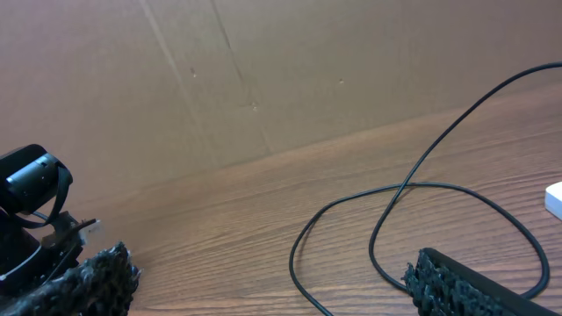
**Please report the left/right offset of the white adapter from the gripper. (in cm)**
Right: 26.9 centimeters.

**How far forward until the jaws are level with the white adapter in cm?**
~16.7 centimeters.

